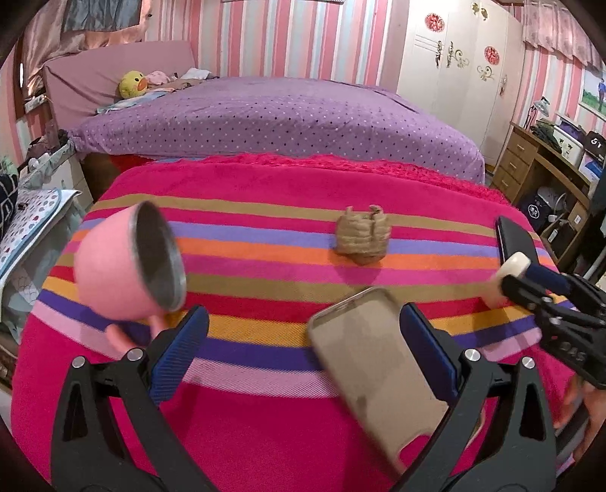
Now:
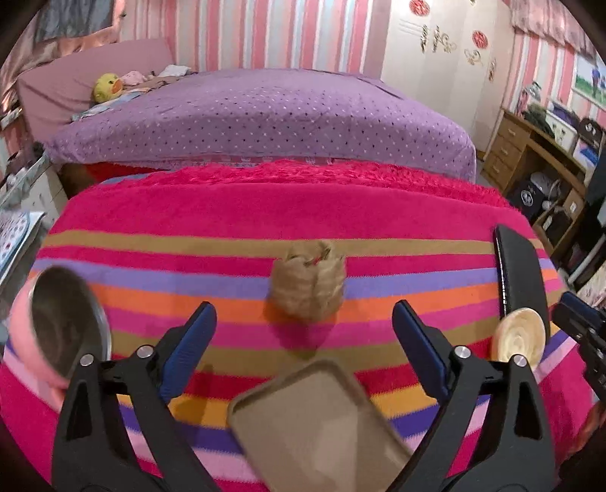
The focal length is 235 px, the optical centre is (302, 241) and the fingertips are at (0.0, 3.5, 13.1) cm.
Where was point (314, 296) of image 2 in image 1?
[372, 236]
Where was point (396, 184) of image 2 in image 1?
[417, 179]
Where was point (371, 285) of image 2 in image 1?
[405, 245]
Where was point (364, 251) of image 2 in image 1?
[398, 222]
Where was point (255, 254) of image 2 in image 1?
[317, 218]
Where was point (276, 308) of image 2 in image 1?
[337, 255]
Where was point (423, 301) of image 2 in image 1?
[443, 261]
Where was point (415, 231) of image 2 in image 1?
[434, 213]
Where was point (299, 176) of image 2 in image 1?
[342, 167]
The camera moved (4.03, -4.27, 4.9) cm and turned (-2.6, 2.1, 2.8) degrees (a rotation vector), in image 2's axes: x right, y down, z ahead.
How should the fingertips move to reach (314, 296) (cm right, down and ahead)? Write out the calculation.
Same point in image 1: (372, 236)
Lens distortion: small
Corrected for the turn = (372, 236) rotated by (2.6, -2.1, -2.8) degrees = (362, 222)
Parallax in y = 222 - 296 = -74 px
Pixels from centre = 222 - 241 = -19 px
Depth = (focal length * move down - pixels from centre * move ahead) / parallax = (235 * (-4.27) - (-19) * 4.9) / (-74) = (-1003.45 - (-93.1)) / (-74) = -910.35 / (-74) = 12.3 cm
Right of the camera = (x - centre x) * depth / focal length = (314 - 302) * 12.3 / 235 = 0.6 cm
Down from the camera = (y - centre y) * depth / focal length = (296 - 241) * 12.3 / 235 = 2.9 cm
Offset = (right, down, depth) - fingertips = (0.6, 2.9, 12.3) - (0.0, 3.5, 13.1) = (0.6, -0.6, -0.8) cm
Would closing now pinch that exact spot? yes
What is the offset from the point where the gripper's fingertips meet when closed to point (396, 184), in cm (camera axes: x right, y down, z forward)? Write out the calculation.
Same point in image 1: (417, 179)
Lens distortion: too large to triangulate
Estimated depth: about 24.6 cm
Right of the camera: about 10.6 cm
Down from the camera: about -6.4 cm
Offset = (right, down, depth) - fingertips = (10.6, -6.4, 24.6) - (0.0, 3.5, 13.1) = (10.6, -9.9, 11.5) cm
Would closing now pinch that exact spot? no
